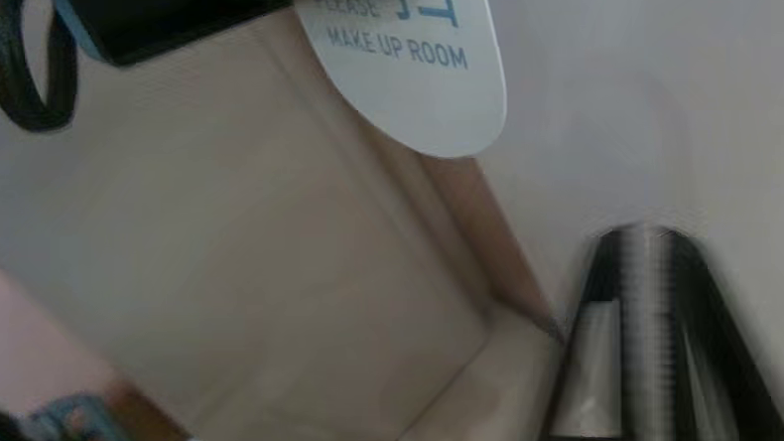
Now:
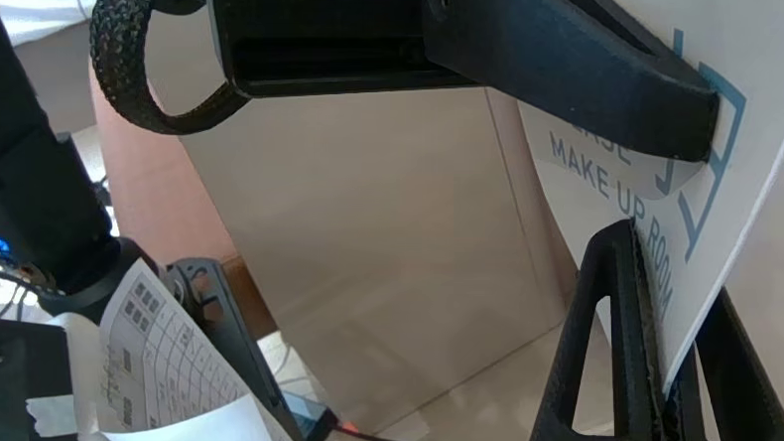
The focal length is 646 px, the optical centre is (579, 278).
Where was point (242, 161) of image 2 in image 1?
[94, 279]
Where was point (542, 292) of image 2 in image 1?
[458, 316]
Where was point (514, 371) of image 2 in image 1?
[455, 401]
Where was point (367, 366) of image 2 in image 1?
out of view
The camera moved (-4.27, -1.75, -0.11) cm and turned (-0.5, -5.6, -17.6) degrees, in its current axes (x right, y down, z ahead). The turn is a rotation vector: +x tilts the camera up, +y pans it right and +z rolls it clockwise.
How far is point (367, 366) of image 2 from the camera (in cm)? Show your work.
Same point in image 1: out of view, so can't triangulate
Depth by eye ≈ 97.2 cm
